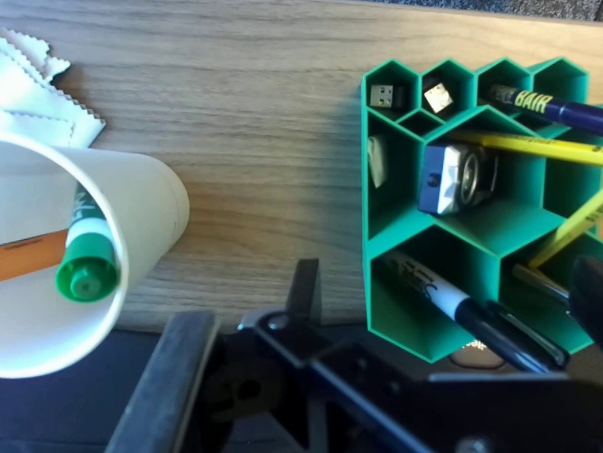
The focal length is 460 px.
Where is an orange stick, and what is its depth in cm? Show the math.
Location: (20, 258)
Opposite edges: (10, 243), (18, 276)
Span in pixels = √((18 − 10)² + (276 − 243)²) = 34 px
Physical span ≈ 1.4 cm
Depth = focal length × physical span / span in pixels = 460 × 1.4 / 34 = 18.9 cm
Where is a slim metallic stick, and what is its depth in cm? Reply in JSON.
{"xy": [540, 282], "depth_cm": 21.3}
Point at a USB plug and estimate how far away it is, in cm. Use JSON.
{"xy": [381, 96], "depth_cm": 24.6}
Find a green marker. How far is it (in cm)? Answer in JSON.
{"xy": [92, 251], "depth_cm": 15.7}
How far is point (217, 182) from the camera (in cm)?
26.4
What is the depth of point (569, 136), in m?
0.205
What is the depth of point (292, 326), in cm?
11.3
